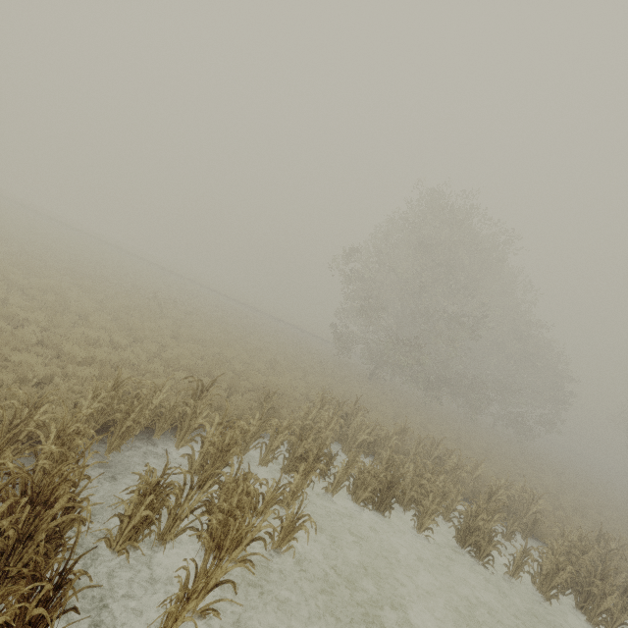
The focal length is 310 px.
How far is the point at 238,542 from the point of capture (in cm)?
562

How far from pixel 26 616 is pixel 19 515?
0.97 metres

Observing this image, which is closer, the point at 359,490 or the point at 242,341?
the point at 359,490

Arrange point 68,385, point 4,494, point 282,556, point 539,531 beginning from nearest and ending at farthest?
point 4,494
point 282,556
point 68,385
point 539,531

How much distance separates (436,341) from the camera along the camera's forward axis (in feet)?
76.2

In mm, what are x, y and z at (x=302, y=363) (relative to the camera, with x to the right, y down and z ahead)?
(-855, 3755, 23797)

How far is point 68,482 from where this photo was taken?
3.96 metres

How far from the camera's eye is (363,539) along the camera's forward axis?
8.59 metres

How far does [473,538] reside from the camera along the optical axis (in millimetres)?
9344

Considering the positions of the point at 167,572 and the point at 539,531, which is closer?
the point at 167,572

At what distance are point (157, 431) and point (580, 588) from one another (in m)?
13.7

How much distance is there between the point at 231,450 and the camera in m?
6.84

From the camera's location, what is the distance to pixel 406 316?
27.9m

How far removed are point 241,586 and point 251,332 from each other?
1999 cm

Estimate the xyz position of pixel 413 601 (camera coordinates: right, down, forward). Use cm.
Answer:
(234, 674, 738)

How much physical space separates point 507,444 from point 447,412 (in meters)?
5.55

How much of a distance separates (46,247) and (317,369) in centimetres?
2028

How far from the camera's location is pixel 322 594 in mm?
6387

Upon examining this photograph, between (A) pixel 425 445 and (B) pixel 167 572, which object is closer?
(B) pixel 167 572

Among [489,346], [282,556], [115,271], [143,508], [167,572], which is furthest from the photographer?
[489,346]
